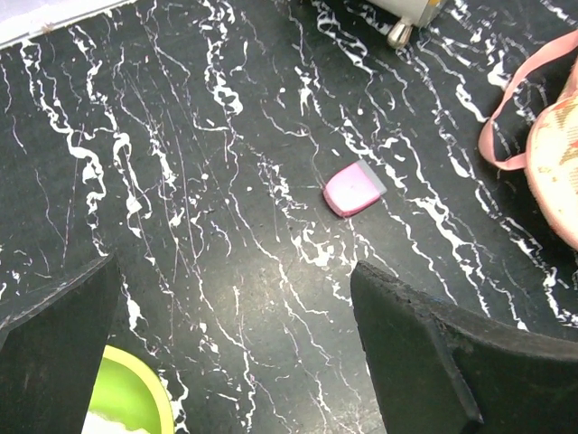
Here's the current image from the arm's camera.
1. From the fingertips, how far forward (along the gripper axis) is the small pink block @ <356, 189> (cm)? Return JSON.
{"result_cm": 19.1}
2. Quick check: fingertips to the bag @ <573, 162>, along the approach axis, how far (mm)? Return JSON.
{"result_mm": 198}
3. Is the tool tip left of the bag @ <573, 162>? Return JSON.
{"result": true}
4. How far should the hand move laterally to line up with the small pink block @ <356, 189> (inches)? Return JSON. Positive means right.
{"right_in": 4.6}
